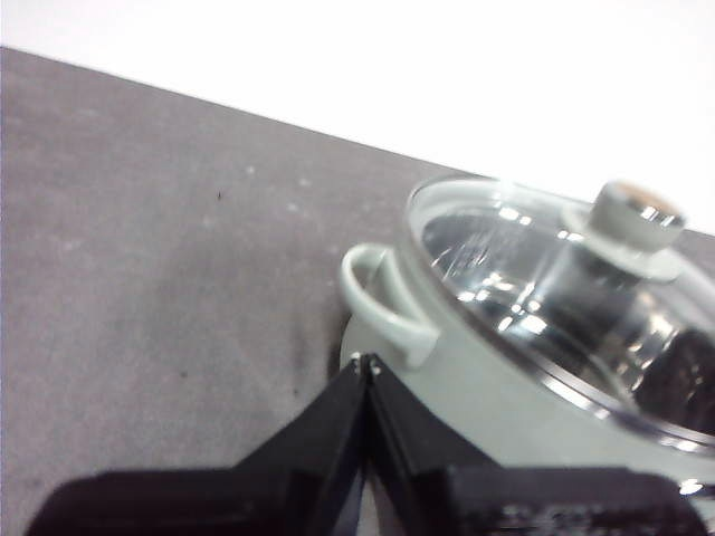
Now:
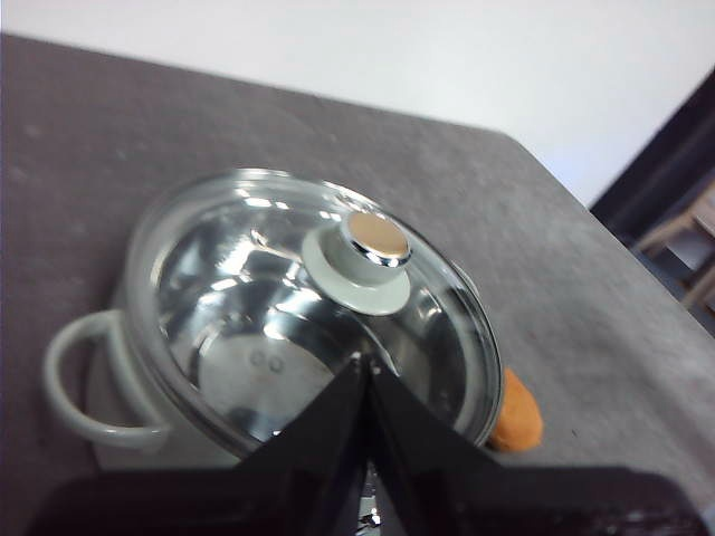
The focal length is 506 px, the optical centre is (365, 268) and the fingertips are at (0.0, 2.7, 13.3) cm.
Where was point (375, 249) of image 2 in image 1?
[648, 205]
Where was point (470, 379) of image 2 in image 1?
out of view
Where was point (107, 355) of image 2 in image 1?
[383, 279]
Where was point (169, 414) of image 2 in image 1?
[437, 318]
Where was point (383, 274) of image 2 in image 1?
[652, 235]
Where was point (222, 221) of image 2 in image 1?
[470, 224]
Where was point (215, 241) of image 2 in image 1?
[461, 241]
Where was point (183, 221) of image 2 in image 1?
[441, 210]
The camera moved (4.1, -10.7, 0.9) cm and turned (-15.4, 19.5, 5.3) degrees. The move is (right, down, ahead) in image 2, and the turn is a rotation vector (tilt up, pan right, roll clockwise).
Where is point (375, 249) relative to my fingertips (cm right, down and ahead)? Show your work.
Same point in image 1: (648, 205)
Lens distortion: small
Corrected for the turn = (648, 205) rotated by (15.4, -19.5, -5.3) degrees = (451, 56)
Disparity in y = 56 - 249 = -193 px
Pixels from centre = 56 - 268 = -212 px
Depth = (focal length * move down - pixels from centre * move ahead) / disparity = (506 * (-10.7) - (-212) * 0.9) / (-193) = (-5414.2 - (-190.8)) / (-193) = -5223.4 / (-193) = 27.1 cm
Right of the camera = (x - centre x) * depth / focal length = (375 - 365) * 27.1 / 506 = 0.5 cm
Down from the camera = (y - centre y) * depth / focal length = (249 - 268) * 27.1 / 506 = -1.0 cm
Offset = (right, down, depth) - fingertips = (0.5, -1.0, 27.1) - (0.0, 2.7, 13.3) = (0.5, -3.7, 13.8) cm
Would the fingertips close on that exact spot? no
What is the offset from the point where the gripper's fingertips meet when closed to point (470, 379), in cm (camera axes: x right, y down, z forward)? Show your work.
Same point in image 1: out of view, so can't triangulate
Estimated depth ~ 32.7 cm
Right of the camera = (x - centre x) * depth / focal length = (470 - 365) * 32.7 / 506 = 6.8 cm
Down from the camera = (y - centre y) * depth / focal length = (379 - 268) * 32.7 / 506 = 7.2 cm
Offset = (right, down, depth) - fingertips = (6.8, 7.2, 32.7) - (0.0, 2.7, 13.3) = (6.8, 4.5, 19.4) cm
Would the fingertips close on that exact spot? no
